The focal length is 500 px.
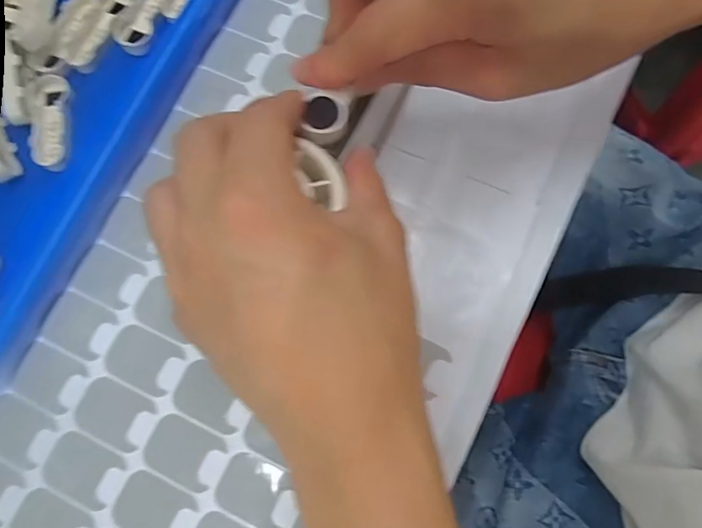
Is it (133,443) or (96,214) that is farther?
(96,214)

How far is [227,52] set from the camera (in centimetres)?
26.7

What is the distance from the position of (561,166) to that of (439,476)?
17.3 centimetres

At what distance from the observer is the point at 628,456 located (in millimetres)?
344

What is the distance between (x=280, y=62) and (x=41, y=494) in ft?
0.764

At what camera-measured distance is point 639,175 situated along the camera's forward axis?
405 mm

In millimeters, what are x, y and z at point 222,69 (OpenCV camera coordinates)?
(-68, -103, 265)

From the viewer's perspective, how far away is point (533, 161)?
0.808 feet

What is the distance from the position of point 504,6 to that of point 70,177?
217 millimetres

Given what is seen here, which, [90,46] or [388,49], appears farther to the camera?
[90,46]

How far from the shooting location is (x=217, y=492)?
0.217 m

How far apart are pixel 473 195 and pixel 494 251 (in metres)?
0.029

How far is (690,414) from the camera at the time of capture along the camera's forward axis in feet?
1.083

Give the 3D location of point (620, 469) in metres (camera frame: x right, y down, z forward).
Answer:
(0.185, 0.140, 0.343)

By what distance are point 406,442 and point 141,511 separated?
0.142 m

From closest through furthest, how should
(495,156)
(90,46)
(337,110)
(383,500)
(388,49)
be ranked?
(383,500) < (388,49) < (337,110) < (495,156) < (90,46)

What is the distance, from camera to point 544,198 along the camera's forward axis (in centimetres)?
24.4

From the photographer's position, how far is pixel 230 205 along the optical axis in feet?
0.461

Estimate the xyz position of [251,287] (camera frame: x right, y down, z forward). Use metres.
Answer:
(-0.028, 0.007, 0.142)

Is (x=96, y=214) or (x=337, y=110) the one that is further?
(x=96, y=214)

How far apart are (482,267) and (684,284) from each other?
22.0 centimetres

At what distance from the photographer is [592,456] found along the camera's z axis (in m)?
0.358

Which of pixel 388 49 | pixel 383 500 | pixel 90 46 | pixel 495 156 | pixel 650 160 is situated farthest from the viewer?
pixel 650 160
